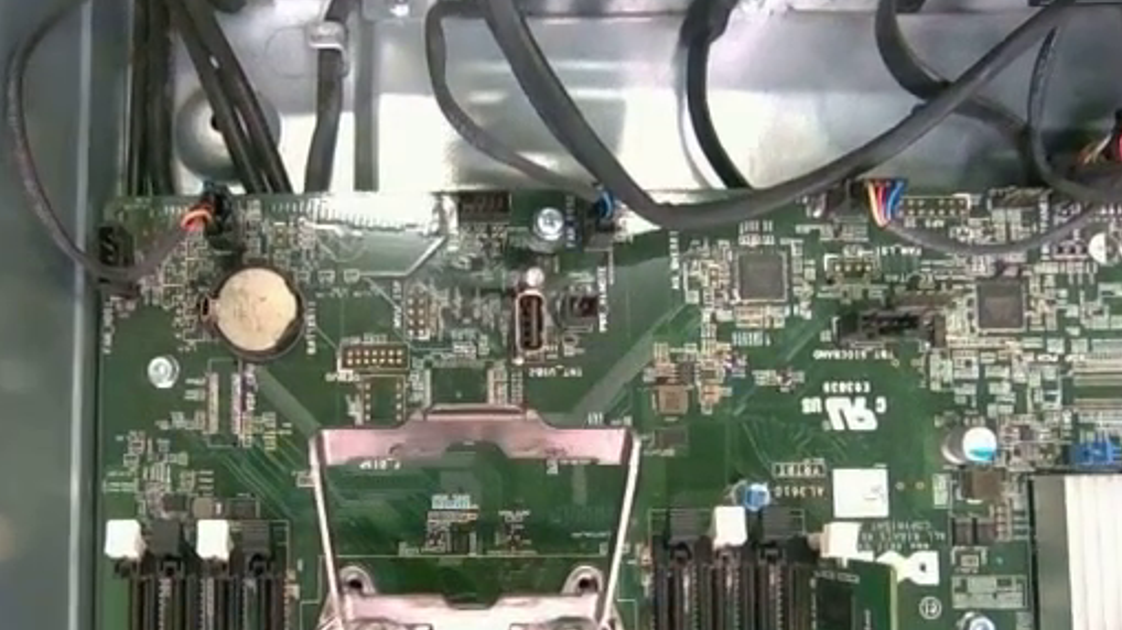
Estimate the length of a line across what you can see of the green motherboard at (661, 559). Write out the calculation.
Actual size ≈ 21.9 cm
Endpoints: (102, 551), (1052, 566)
Apparent size = √((1052 − 102)² + (566 − 551)²) = 950 px
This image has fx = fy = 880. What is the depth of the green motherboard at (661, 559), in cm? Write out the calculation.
Depth = focal length × actual size / apparent size = 880 × 21.9 / 950 = 20.3 cm
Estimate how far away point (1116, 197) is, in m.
0.203
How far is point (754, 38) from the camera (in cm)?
23.0
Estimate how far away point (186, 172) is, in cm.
23.3
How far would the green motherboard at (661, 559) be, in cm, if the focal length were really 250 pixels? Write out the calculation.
Depth = focal length × actual size / apparent size = 250 × 21.9 / 950 = 5.8 cm
